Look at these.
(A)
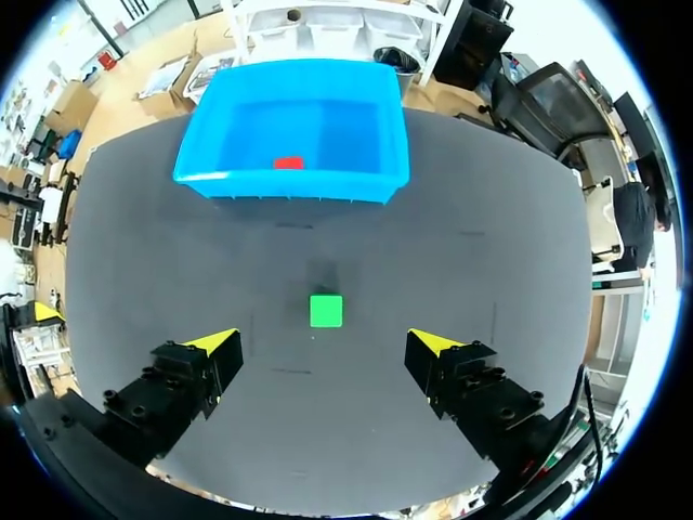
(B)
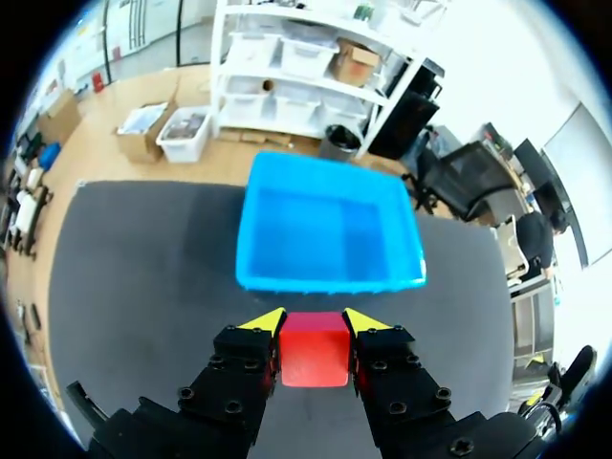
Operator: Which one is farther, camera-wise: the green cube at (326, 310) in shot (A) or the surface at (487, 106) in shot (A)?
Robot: surface at (487, 106) in shot (A)
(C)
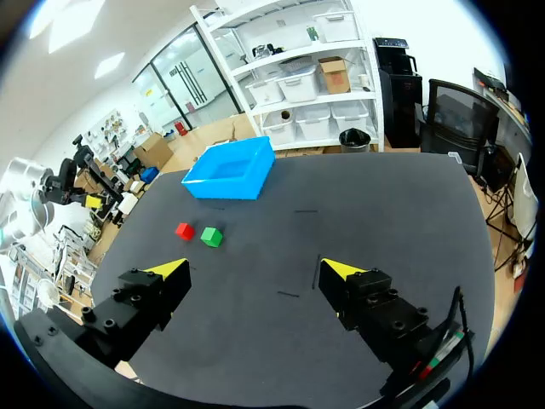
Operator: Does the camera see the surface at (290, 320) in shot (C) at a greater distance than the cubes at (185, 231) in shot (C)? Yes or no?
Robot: no
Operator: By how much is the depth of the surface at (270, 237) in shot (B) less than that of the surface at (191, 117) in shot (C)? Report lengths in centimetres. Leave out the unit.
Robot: 348.9
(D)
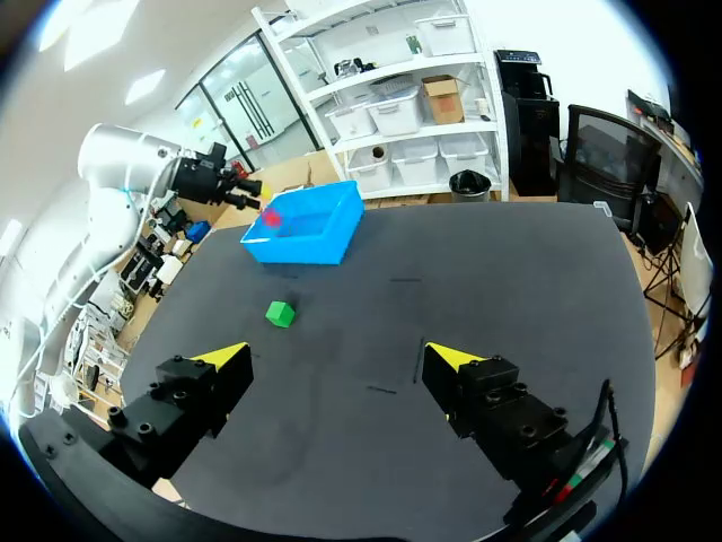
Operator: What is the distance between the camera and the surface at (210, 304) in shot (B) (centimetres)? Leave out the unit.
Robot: 21.2
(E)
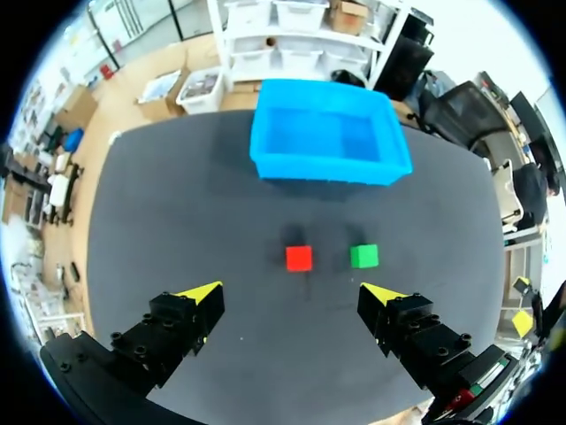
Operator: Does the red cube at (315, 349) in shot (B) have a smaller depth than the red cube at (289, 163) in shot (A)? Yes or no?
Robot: yes
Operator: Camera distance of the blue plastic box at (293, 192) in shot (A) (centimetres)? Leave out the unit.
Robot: 22.7
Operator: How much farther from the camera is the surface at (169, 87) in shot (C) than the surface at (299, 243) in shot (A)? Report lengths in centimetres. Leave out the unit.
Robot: 297.7
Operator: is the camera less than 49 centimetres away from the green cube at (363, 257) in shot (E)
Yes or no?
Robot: yes
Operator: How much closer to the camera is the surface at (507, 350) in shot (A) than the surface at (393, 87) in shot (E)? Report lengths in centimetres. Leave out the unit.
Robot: 93.2
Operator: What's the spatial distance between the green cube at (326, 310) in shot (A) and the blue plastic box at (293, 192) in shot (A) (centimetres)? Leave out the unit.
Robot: 12.1
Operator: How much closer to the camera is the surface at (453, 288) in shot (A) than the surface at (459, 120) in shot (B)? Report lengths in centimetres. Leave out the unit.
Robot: 119.3
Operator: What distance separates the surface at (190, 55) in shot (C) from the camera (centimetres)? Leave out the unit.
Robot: 256.4
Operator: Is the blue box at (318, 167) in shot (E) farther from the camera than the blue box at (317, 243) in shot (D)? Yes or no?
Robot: no
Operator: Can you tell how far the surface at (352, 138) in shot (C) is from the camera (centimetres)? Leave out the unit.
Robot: 124.8
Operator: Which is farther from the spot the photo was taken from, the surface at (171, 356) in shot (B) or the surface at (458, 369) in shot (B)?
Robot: surface at (458, 369) in shot (B)
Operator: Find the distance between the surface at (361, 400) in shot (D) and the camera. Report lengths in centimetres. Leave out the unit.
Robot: 24.7
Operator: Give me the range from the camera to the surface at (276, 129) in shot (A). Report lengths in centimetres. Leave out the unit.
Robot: 25.4
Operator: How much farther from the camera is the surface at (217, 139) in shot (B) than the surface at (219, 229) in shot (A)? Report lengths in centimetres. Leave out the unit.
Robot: 100.9
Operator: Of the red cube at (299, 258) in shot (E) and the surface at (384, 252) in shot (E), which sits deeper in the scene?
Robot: surface at (384, 252) in shot (E)
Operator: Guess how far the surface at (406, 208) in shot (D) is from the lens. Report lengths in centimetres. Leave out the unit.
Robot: 45.4
